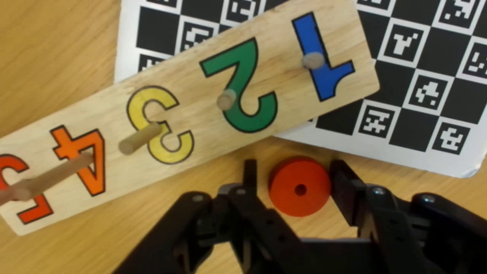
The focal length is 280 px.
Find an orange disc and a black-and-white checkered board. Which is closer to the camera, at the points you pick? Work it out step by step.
Orange disc: at (299, 185), depth ~ 16.6 cm
Black-and-white checkered board: at (415, 126), depth ~ 14.5 cm
Depths: 14.5 < 16.6
Closer to the camera: black-and-white checkered board
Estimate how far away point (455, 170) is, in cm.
15.0
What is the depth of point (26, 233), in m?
0.16
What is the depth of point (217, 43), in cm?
12.6
